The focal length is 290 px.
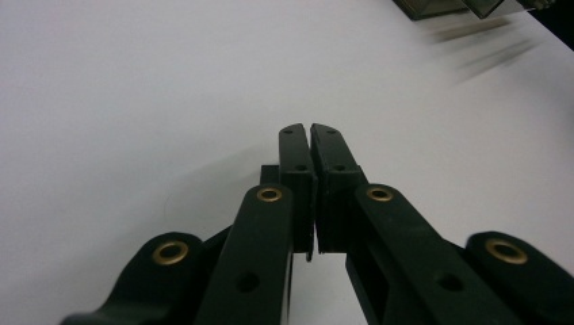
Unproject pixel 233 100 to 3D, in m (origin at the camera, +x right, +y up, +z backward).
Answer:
(-0.027, 0.031, -0.149)

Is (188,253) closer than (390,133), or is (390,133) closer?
(188,253)

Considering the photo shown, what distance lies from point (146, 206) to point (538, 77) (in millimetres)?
420

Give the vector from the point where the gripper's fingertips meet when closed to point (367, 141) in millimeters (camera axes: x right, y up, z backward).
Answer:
(37, 14, -59)

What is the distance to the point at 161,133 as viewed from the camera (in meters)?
0.125

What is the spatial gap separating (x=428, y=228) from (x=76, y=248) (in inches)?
4.12

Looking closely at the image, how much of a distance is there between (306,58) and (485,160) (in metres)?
0.146

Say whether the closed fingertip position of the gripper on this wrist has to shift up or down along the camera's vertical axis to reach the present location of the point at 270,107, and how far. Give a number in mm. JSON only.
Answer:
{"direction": "up", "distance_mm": 31}

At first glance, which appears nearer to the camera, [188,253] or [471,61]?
[188,253]

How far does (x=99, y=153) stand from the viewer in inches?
4.39

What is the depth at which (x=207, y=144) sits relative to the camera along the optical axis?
0.430ft

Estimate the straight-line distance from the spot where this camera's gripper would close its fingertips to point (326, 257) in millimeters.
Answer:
42

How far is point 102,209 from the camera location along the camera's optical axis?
0.103 m

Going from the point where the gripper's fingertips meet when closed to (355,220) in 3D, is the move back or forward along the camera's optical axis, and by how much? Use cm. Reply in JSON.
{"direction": "back", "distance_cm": 3.6}

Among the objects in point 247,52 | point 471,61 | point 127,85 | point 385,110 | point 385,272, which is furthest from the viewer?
point 471,61

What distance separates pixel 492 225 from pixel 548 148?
0.141 m

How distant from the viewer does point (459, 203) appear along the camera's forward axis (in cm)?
17.5

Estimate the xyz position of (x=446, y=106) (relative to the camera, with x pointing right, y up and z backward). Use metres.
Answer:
(0.122, 0.043, -0.224)

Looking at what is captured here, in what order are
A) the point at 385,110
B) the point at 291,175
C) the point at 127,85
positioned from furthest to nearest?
the point at 385,110 → the point at 127,85 → the point at 291,175

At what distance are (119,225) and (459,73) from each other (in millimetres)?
285

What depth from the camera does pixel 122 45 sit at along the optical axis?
14.0cm

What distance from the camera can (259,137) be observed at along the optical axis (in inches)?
5.64

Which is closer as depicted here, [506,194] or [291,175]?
[291,175]

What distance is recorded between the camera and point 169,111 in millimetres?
132

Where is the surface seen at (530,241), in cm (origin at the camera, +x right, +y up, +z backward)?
(15.2, -4.9, -18.2)

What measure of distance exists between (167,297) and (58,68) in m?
0.121

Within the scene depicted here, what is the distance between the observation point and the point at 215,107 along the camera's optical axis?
142 millimetres
